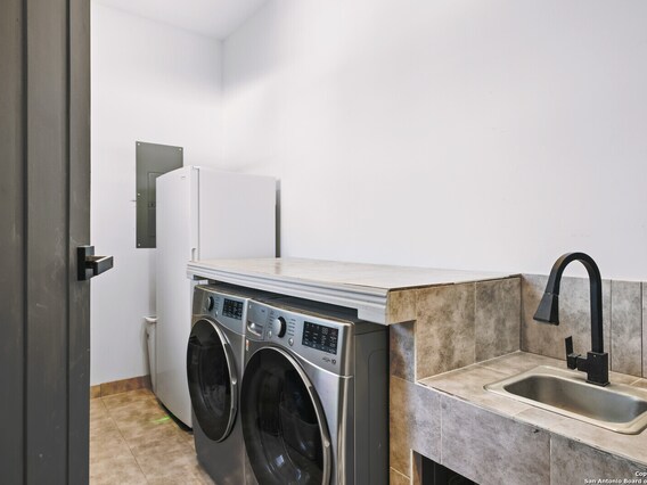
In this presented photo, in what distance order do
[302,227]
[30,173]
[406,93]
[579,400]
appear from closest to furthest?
1. [30,173]
2. [579,400]
3. [406,93]
4. [302,227]

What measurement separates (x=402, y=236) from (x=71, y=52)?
1531 mm

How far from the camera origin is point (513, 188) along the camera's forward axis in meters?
1.58

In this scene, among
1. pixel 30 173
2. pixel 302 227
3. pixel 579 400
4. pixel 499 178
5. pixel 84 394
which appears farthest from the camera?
pixel 302 227

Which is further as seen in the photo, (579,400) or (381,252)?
(381,252)

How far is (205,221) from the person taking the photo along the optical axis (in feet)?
8.05

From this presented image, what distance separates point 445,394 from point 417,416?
140 millimetres

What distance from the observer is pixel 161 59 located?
3.37 m

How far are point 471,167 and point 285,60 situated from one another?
1.78 meters

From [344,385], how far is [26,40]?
1109mm

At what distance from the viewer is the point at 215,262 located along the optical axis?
7.28ft

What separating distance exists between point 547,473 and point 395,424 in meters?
0.46

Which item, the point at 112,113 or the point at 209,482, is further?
the point at 112,113

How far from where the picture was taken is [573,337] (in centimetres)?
138

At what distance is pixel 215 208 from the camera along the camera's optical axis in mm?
2510

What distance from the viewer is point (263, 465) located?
1609 millimetres

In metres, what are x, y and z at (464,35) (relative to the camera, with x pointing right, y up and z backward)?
(0.60, 0.89, -1.75)

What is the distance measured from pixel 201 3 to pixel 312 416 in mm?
3104

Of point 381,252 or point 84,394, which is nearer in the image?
point 84,394

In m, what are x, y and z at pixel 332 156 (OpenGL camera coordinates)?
(0.05, 0.52, -2.48)

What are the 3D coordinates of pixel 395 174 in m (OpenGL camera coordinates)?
(0.36, 0.34, -2.06)

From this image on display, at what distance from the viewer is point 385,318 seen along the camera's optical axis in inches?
43.8

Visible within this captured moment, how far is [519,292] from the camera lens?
153 cm
